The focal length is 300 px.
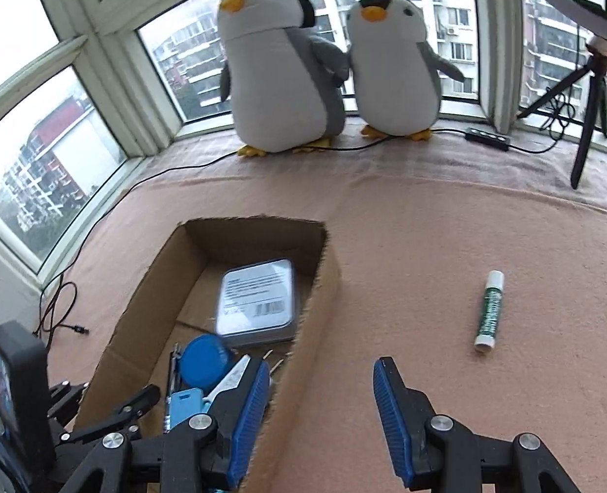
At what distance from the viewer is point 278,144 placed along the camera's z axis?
0.443 m

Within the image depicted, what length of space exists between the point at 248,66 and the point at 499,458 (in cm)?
45.7

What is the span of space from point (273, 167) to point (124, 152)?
0.460 metres

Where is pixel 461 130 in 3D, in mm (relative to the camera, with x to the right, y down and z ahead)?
(236, -186, 396)

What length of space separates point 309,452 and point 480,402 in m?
0.131

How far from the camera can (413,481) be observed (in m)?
0.054

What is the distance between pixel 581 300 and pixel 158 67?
32.52 inches

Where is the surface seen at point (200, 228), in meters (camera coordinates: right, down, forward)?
(-0.105, -0.020, 0.297)

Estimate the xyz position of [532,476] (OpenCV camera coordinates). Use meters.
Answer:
(0.056, 0.054, 0.041)

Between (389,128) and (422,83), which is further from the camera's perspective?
(389,128)

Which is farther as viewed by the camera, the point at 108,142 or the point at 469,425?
the point at 108,142

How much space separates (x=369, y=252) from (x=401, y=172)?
135mm

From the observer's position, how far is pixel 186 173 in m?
0.520

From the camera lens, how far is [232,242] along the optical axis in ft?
0.967

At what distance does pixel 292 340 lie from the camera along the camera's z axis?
0.235 m

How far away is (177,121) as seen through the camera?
0.649 metres

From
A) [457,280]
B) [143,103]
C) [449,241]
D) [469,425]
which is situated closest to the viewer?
[469,425]

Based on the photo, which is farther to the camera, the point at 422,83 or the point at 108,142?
the point at 108,142

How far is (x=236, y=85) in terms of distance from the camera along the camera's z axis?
1.313 ft

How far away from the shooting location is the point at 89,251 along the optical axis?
18.39 inches

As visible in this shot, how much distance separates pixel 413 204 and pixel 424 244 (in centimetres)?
5.9

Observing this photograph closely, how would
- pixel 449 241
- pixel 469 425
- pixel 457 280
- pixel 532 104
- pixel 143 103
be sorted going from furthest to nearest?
pixel 143 103
pixel 532 104
pixel 449 241
pixel 457 280
pixel 469 425

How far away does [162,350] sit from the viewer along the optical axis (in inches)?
10.69
